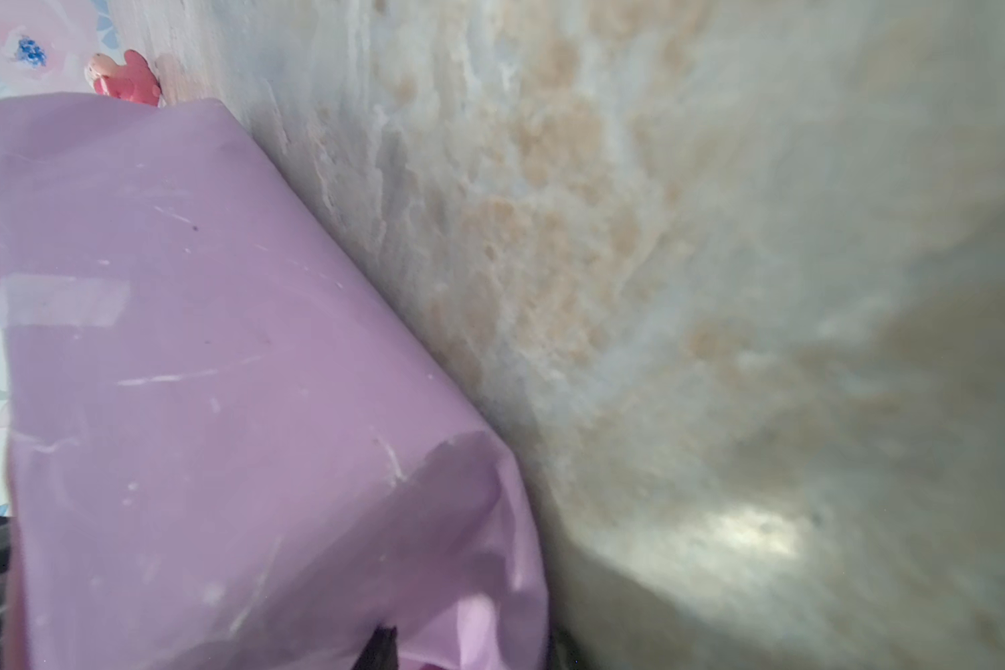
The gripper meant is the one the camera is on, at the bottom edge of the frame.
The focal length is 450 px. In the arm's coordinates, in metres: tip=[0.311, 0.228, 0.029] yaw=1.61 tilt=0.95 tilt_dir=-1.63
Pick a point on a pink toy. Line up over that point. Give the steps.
Pink toy: at (118, 81)
Where the gripper would land: (488, 640)
Error right in the image ≈ -0.393 m
Error up in the image ≈ 0.158 m
Image right, in the arm's axes = (cos(yaw), sin(yaw)) = (cos(1.61), sin(1.61)) = (-0.039, 0.999)
Image up, in the arm's axes = (-sin(yaw), cos(yaw)) = (-0.999, -0.039)
Move = error right · image right + error up · image up = -0.393 · (-0.039, 0.999) + 0.158 · (-0.999, -0.039) = (-0.143, -0.399) m
New position = tip + move = (0.311, 0.228) + (-0.143, -0.399) = (0.168, -0.171) m
Distance to move = √((-0.143)² + (-0.399)²) = 0.424 m
Already lined up (within 0.02 m)? 0.424 ≥ 0.02, so no
